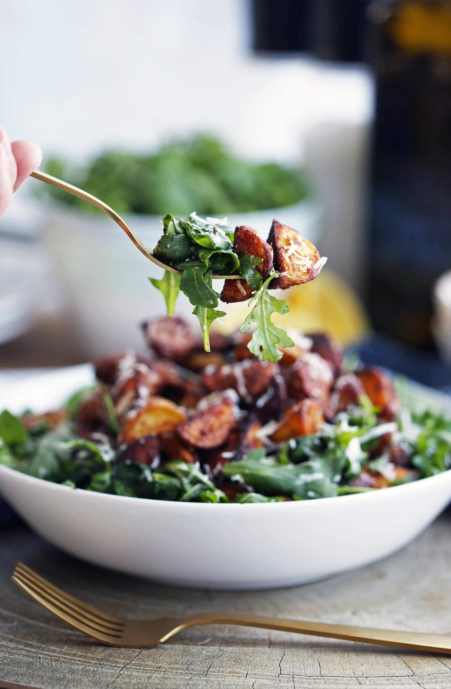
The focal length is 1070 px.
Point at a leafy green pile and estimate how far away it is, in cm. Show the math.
Pixel: (181, 180)
Edges: (45, 170), (305, 184)
Size in the image = √((305 − 45)² + (184 − 170)²) = 260 px
True size ≈ 22.2 cm
Distance = focal length × true size ÷ size in the image = 1070 × 22.2 ÷ 260 = 91.4 cm
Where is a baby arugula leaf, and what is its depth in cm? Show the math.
Pixel: (266, 324)
Edges: (265, 280), (270, 360)
Size in the image = √((270 − 265)² + (360 − 280)²) = 80 px
True size ≈ 3.7 cm
Distance = focal length × true size ÷ size in the image = 1070 × 3.7 ÷ 80 = 49.5 cm
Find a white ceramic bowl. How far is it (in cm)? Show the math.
Pixel: (129, 271)
Edges: (67, 287), (319, 215)
Size in the image = √((319 − 67)² + (287 − 215)²) = 262 px
True size ≈ 21.4 cm
Distance = focal length × true size ÷ size in the image = 1070 × 21.4 ÷ 262 = 87.4 cm
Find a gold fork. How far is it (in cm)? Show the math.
Pixel: (111, 216)
Edges: (37, 170), (237, 277)
Size in the image = √((237 − 37)² + (277 − 170)²) = 227 px
True size ≈ 10.1 cm
Distance = focal length × true size ÷ size in the image = 1070 × 10.1 ÷ 227 = 47.6 cm
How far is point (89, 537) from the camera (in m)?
0.541
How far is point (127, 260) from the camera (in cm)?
85.4
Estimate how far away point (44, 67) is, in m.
1.202
